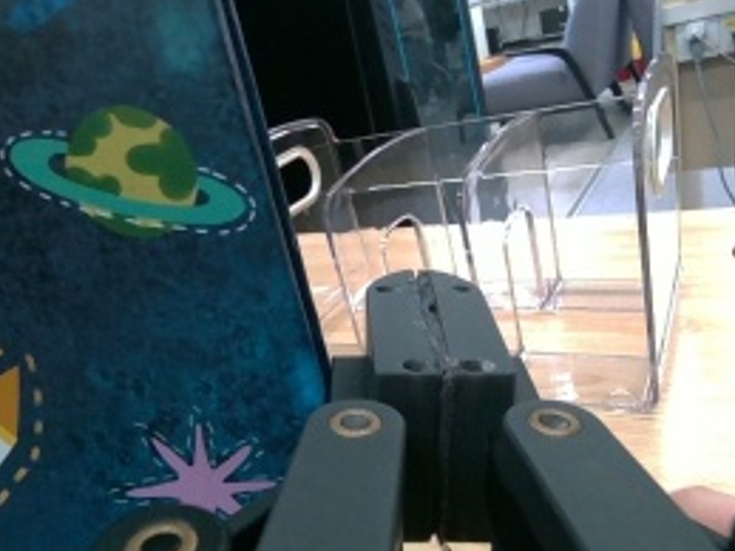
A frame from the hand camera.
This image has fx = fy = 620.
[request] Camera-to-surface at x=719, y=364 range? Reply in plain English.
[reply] I'd say 12.4 inches.
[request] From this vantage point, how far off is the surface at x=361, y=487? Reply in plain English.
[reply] 2.3 inches or so.
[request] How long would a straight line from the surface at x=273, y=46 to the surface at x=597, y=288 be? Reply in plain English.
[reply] It's about 45.9 inches.
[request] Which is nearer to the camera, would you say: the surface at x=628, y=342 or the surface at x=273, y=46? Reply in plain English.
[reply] I'd say the surface at x=628, y=342.
